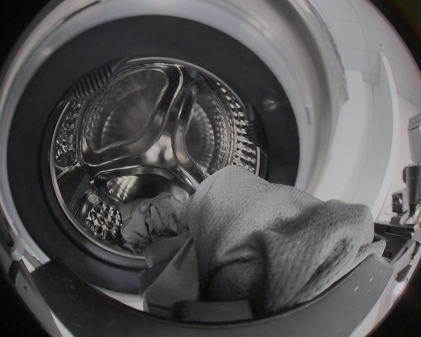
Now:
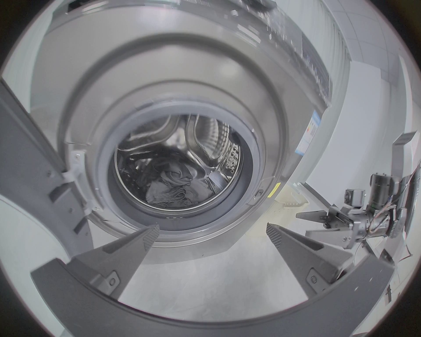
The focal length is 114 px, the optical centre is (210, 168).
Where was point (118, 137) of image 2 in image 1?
moved
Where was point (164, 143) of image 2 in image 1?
[144, 156]
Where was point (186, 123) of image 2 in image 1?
[174, 129]
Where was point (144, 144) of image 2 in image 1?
[117, 156]
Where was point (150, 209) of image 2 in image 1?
[119, 256]
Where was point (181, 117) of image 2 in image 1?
[167, 120]
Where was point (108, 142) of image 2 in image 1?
moved
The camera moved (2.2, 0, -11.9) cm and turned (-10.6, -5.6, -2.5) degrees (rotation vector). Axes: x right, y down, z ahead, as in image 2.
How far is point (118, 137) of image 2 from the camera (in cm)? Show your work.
In image 1: it moved, so can't triangulate
Depth: about 11.4 cm
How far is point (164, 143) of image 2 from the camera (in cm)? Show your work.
In image 1: (144, 156)
Lens distortion: too large to triangulate
Depth: about 41.7 cm
